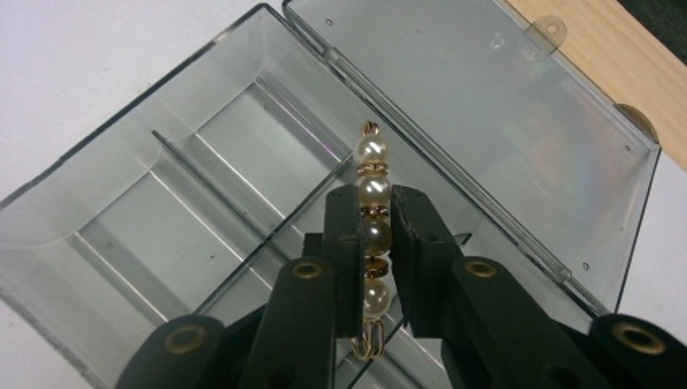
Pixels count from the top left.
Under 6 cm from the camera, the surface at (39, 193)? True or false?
false
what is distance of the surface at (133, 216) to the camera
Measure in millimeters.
148 mm
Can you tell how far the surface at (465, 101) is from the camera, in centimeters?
17.8 cm
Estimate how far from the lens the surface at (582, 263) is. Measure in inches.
6.1 in
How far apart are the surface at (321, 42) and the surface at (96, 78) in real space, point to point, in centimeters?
10.5 cm
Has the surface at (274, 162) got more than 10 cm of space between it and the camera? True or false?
true
